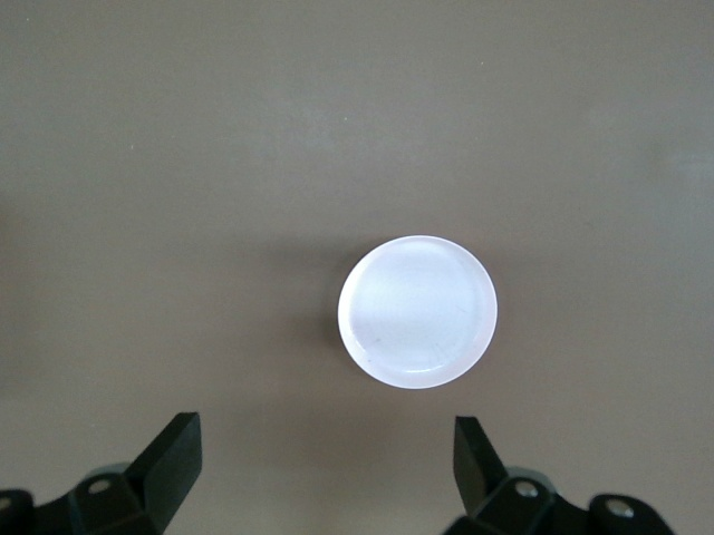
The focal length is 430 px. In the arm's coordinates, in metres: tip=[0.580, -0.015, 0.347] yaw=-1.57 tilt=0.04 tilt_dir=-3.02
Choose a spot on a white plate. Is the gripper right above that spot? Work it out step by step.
White plate: pixel (417, 311)
Where the gripper would land: (346, 272)
Error right in the picture ≈ 0.085 m
Error up in the picture ≈ -0.048 m
Picture right, in the arm's axes = (cos(yaw), sin(yaw)) = (cos(-1.57), sin(-1.57)) = (0.001, -1.000)
Picture up, in the arm's axes = (-sin(yaw), cos(yaw)) = (1.000, 0.001)
Move = error right * picture right + error up * picture up = 0.085 * (0.001, -1.000) + (-0.048) * (1.000, 0.001) = (-0.048, -0.085) m
Goal = tip + move = (0.580, -0.015) + (-0.048, -0.085) = (0.532, -0.100) m
Length of the move = sqrt((-0.048)^2 + (-0.085)^2) = 0.098 m
Lined up (within 0.02 m)? 0.098 >= 0.02, so no
